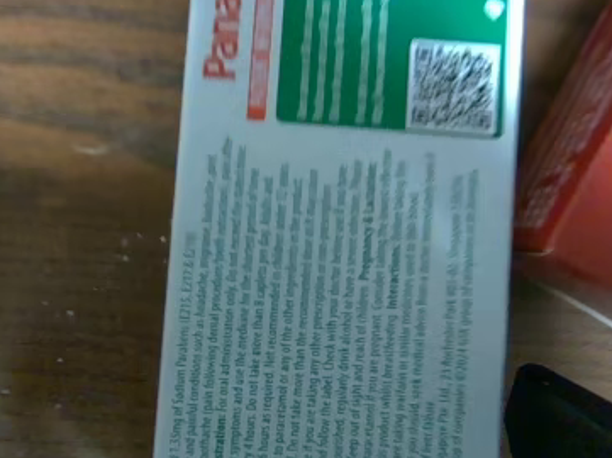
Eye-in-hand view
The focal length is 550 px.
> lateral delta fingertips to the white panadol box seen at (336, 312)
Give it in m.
right by 0.016 metres
